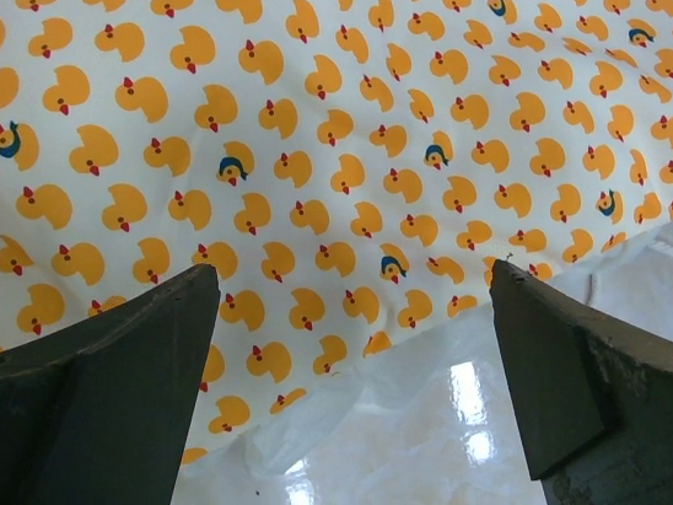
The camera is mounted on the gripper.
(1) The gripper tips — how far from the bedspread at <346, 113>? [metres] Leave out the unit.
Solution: 0.074
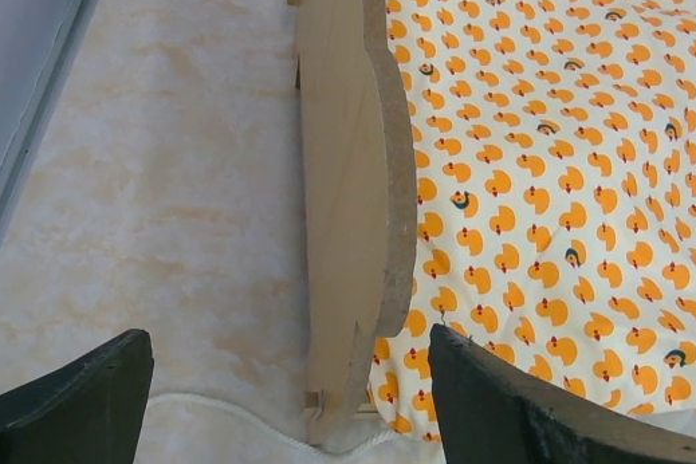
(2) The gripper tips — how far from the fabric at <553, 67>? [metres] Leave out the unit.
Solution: 0.322
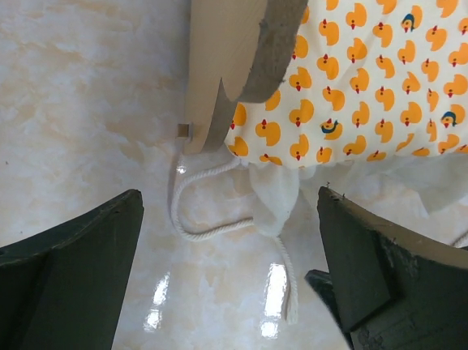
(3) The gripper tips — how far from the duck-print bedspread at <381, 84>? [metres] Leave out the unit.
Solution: 0.137
